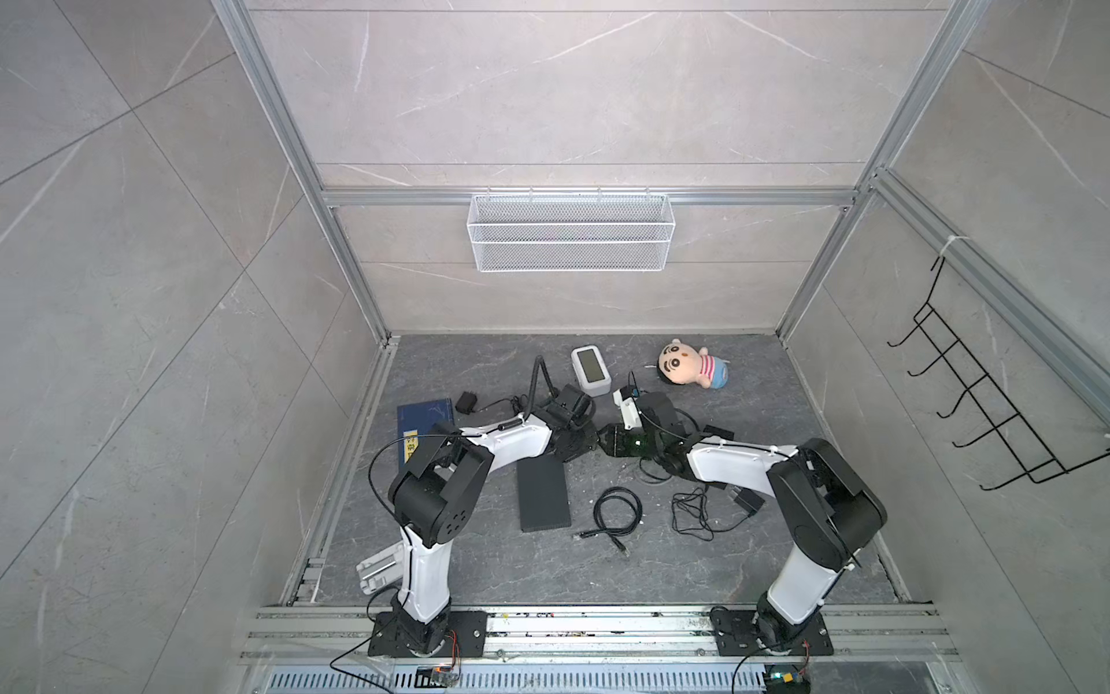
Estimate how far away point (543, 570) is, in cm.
82.5
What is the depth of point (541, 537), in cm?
86.2
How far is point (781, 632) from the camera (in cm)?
65.6
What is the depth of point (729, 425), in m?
1.039
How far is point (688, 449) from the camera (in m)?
0.689
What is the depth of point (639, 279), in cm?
113.8
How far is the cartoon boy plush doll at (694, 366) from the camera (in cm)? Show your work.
Endpoints: (658, 355), (729, 378)
Physical size: about 18.2 cm
Apparent size = sqrt((729 - 658)^2 + (378 - 355)^2) = 75 px
Focal length: about 420 px
Distance = focal length * physical size / apparent size = 420 * 18.2 / 75 = 101.9 cm
